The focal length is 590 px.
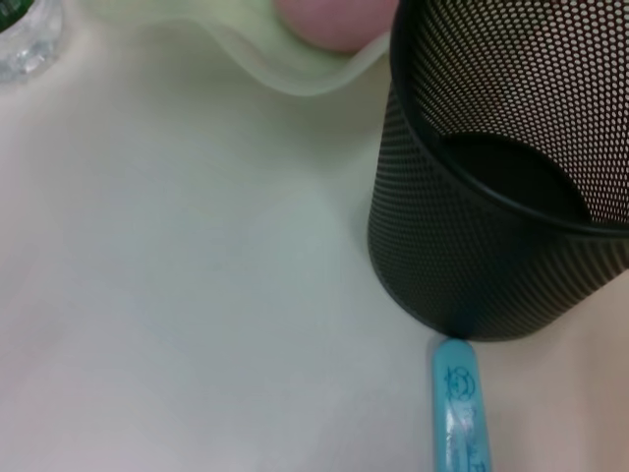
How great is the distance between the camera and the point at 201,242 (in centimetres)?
22.4

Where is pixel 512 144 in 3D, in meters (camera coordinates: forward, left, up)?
(0.227, -0.073, 0.035)

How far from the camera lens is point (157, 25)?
0.26 meters

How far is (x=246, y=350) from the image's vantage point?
0.21m

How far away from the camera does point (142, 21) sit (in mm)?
264

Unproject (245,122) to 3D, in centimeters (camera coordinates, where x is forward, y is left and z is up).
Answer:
(24.4, 3.1, 4.7)

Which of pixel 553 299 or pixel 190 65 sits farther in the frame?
pixel 190 65

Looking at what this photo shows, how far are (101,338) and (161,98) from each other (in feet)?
0.33

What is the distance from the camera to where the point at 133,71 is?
0.25m

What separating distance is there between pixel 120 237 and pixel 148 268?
0.02 m

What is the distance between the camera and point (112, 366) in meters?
0.21

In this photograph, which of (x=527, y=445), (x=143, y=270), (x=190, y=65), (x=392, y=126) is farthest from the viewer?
(x=190, y=65)

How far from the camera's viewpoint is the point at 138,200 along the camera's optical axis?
0.759ft

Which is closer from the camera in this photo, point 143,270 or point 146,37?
point 143,270

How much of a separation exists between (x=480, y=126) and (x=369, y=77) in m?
0.05

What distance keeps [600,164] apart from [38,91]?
220 mm

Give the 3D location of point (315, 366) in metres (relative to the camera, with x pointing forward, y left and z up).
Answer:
(0.206, 0.002, -0.045)

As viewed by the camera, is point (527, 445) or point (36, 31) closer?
point (527, 445)

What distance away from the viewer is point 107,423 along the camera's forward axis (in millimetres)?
200

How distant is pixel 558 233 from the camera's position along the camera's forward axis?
4.58 inches

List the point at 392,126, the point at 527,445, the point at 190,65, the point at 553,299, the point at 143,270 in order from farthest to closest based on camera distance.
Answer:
the point at 190,65 → the point at 143,270 → the point at 527,445 → the point at 553,299 → the point at 392,126

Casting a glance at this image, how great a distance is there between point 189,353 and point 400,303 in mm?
76

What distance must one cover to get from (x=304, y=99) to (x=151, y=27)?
7.7 centimetres
